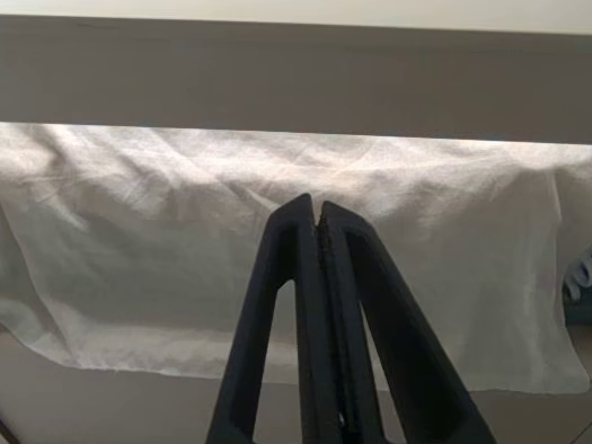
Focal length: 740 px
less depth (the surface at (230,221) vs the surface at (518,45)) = the surface at (518,45)
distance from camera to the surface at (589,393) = 89.6 cm
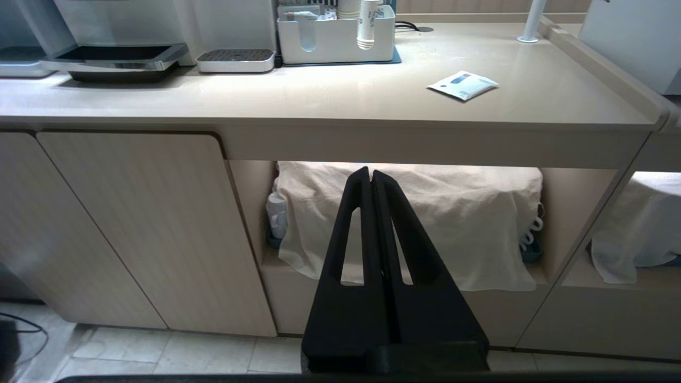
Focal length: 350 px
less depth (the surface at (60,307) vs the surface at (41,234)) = the surface at (41,234)
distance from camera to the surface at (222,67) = 84.2 cm
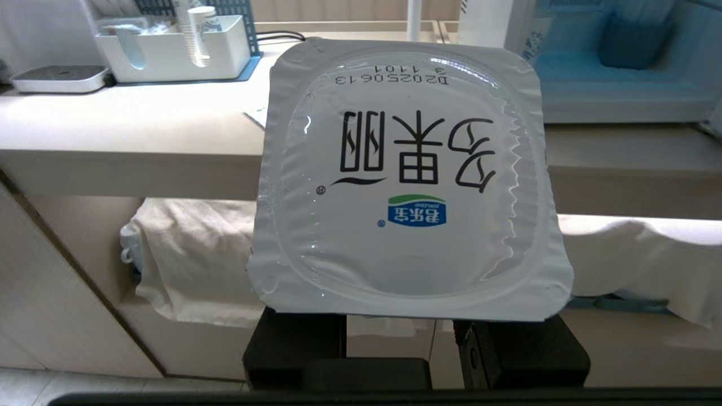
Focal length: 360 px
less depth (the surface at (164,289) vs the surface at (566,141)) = the surface at (566,141)
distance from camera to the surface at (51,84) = 78.9 cm
